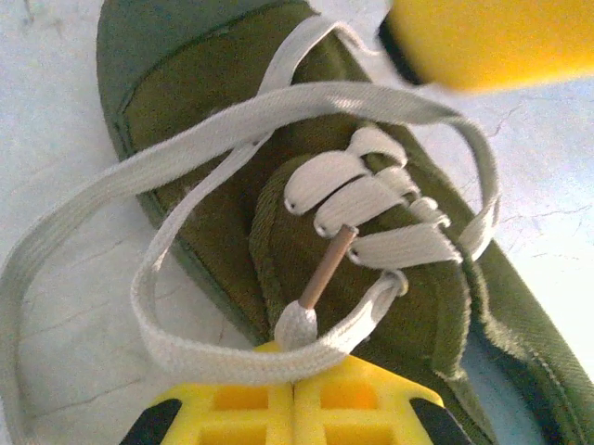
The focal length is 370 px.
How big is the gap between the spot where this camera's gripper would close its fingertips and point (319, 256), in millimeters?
28

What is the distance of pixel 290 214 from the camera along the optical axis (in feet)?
0.326

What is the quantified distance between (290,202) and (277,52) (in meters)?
0.049

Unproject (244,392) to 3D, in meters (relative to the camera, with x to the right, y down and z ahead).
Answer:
(-0.009, 0.033, 0.071)

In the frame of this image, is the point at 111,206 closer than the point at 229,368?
No

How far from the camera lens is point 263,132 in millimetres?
101

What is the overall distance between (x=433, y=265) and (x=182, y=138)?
0.068m

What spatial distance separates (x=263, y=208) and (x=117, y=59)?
0.060 metres

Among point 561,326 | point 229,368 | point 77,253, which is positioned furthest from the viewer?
point 561,326

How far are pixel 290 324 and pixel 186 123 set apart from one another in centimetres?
6.5

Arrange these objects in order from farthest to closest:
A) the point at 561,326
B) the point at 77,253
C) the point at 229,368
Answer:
the point at 561,326
the point at 77,253
the point at 229,368

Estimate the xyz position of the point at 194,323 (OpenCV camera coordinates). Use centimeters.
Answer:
(-3.3, 3.4, 12.5)

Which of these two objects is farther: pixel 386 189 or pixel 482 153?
pixel 482 153

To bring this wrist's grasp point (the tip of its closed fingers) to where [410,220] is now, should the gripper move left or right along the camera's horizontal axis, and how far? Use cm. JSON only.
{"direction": "right", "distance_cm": 2.6}

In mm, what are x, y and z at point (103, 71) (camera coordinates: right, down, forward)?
(-55, -44, 105)

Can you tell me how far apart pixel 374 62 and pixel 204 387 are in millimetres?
185

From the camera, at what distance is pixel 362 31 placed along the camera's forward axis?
0.656 feet

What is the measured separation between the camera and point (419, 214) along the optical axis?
0.084 m

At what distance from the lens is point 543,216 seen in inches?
8.63

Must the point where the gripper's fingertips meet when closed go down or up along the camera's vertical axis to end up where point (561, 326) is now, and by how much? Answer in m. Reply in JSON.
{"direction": "down", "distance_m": 0.022}

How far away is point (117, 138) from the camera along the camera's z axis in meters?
0.103

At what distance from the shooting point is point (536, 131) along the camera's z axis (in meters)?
0.241

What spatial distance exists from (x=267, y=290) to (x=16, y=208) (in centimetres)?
8.4

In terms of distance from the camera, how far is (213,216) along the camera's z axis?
10.2 cm

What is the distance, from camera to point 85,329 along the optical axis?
0.112 meters

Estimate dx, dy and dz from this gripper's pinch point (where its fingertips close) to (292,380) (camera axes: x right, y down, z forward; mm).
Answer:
(-1, -5, -23)

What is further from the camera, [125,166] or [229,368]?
[125,166]
